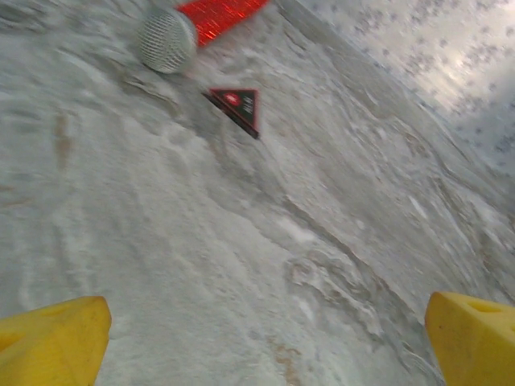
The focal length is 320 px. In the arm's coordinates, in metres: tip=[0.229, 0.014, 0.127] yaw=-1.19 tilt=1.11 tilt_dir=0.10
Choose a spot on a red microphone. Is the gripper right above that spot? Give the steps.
Red microphone: at (167, 39)
Spot straight below the gripper: (165, 354)
Gap right in the image ~ -0.048 m
Gap up in the image ~ 0.219 m
Image right, in the arm's axes = (cos(yaw), sin(yaw)) = (cos(-1.19), sin(-1.19)) = (0.372, -0.928)
Image up, in the arm's axes = (-sin(yaw), cos(yaw)) = (0.928, 0.372)
Move = gap right * image right + gap up * image up = -0.048 * (0.372, -0.928) + 0.219 * (0.928, 0.372) = (0.185, 0.126) m
Target = tip + move = (0.229, 0.014) + (0.185, 0.126) = (0.414, 0.140) m
Distance to move = sqrt(0.185**2 + 0.126**2) = 0.224 m
Lined up (within 0.02 m)? 0.224 >= 0.02, so no
